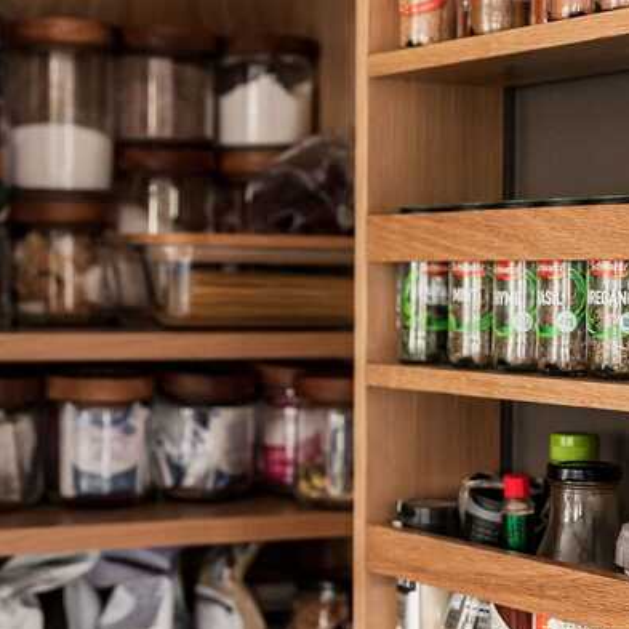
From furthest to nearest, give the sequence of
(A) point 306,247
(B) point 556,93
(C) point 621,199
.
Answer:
(A) point 306,247, (B) point 556,93, (C) point 621,199

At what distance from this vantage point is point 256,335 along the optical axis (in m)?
1.98

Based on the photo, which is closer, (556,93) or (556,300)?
(556,300)

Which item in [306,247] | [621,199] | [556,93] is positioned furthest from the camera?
[306,247]

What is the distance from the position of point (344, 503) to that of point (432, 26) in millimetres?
621

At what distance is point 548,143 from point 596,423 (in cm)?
27

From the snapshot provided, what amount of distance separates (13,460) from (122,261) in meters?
0.26

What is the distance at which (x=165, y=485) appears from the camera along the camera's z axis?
204cm

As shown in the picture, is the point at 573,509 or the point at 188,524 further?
the point at 188,524

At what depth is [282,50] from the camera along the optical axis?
212 centimetres

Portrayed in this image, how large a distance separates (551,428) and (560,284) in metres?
0.33

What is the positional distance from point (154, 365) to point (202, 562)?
0.24 metres

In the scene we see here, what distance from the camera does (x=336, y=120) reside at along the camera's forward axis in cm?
222

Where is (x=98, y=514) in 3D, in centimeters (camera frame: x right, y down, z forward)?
(-23, 21, 194)

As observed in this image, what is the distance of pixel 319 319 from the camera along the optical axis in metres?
2.04

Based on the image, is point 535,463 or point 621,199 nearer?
point 621,199

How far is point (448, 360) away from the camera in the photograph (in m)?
1.58

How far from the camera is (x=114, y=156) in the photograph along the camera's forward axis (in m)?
2.15

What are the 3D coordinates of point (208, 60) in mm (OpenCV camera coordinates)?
(-125, -301, 2154)

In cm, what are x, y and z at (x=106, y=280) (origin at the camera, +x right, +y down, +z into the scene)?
(-24, -4, 205)

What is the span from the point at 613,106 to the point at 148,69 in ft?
2.30

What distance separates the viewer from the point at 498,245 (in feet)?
4.82

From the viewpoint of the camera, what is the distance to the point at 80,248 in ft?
6.72
